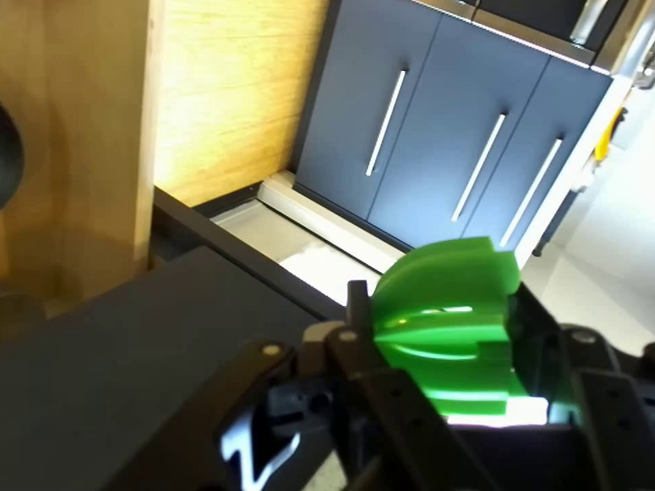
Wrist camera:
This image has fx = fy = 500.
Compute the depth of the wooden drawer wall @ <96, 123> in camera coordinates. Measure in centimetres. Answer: 30.5 centimetres
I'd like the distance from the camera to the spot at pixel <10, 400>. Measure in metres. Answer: 0.220 metres
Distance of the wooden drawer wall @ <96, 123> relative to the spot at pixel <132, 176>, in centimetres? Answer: 3.9 centimetres
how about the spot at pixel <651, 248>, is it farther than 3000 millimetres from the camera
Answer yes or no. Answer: no
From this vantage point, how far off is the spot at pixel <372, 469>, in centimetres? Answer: 8.4 centimetres
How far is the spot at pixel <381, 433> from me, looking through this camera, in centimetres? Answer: 8.5 centimetres
